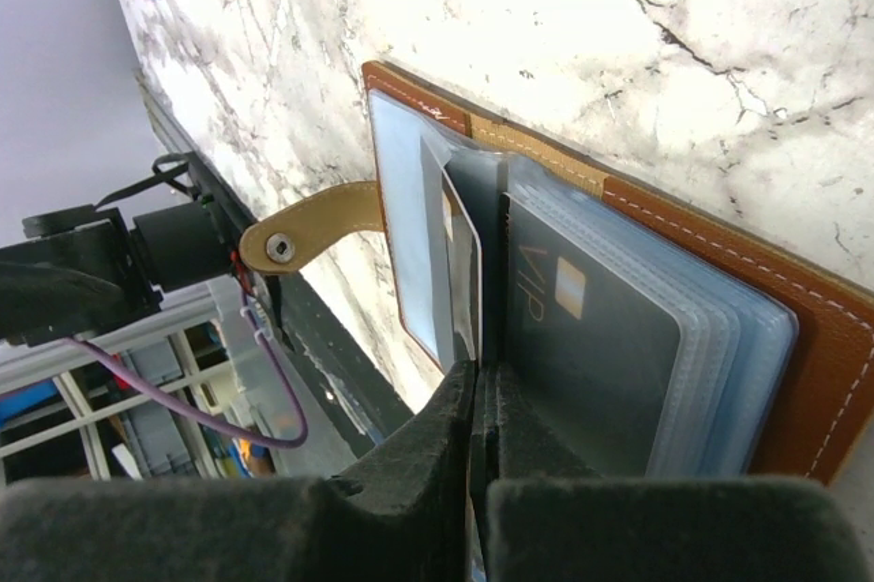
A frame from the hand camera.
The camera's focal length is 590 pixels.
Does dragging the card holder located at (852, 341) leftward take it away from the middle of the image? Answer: no
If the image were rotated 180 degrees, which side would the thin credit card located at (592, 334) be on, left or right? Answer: left
